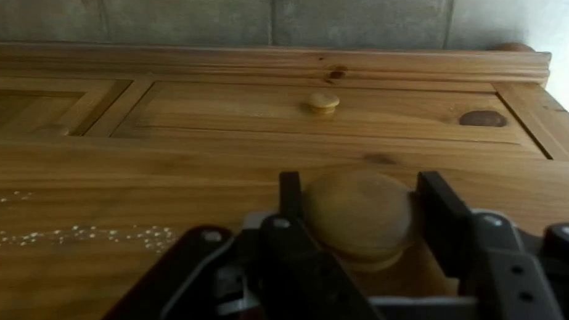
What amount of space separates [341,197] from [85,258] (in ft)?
0.323

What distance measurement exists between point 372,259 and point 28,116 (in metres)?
0.595

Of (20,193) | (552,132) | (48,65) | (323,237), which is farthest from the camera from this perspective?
(48,65)

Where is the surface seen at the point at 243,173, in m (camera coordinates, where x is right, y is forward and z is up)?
(-0.019, 0.210, -0.006)

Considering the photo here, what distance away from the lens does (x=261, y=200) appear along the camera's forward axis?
7.57 inches

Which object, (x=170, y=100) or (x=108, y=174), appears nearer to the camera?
(x=108, y=174)

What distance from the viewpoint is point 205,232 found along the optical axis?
0.395 feet

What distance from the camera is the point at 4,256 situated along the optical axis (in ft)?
0.567

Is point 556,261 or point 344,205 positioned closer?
point 556,261

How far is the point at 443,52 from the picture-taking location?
0.759m

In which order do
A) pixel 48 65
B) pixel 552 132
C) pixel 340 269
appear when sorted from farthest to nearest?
pixel 48 65
pixel 552 132
pixel 340 269

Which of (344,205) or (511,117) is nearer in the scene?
(344,205)

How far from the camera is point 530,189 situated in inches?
7.95

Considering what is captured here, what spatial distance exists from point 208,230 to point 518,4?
2.656 ft

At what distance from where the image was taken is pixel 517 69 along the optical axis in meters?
0.728

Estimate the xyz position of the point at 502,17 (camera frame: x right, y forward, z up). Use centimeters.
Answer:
(37.3, 76.9, 24.5)

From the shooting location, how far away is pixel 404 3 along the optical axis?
764 millimetres

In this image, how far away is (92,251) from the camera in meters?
0.174

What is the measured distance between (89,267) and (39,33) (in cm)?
81.9

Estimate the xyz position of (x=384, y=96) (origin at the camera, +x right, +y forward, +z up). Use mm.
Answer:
(146, 657, 93)

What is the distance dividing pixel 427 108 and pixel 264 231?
550 mm

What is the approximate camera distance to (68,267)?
0.168 m

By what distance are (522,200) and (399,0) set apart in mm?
643
